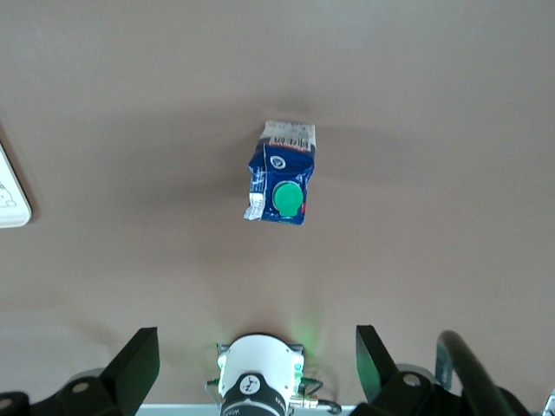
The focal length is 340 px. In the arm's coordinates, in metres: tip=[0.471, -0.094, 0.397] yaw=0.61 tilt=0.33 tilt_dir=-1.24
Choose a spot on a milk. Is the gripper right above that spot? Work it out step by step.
Milk: pixel (282, 172)
Spot straight below the gripper: (284, 185)
Gap right in the picture: about -0.003 m
Gap up in the picture: about 0.011 m
Picture right, in the arm's axes = (cos(yaw), sin(yaw)) = (cos(0.61), sin(0.61)) = (0.820, 0.573)
Picture up, in the arm's axes = (-sin(yaw), cos(yaw)) = (-0.573, 0.820)
Move = gap right * picture right + gap up * picture up = -0.003 * (0.820, 0.573) + 0.011 * (-0.573, 0.820) = (-0.009, 0.007) m
Goal = tip + move = (0.471, -0.094) + (-0.009, 0.007) = (0.462, -0.087) m
Length of the move = sqrt((-0.009)^2 + 0.007^2) = 0.011 m
Lined up (within 0.02 m)? 0.011 < 0.02, so yes
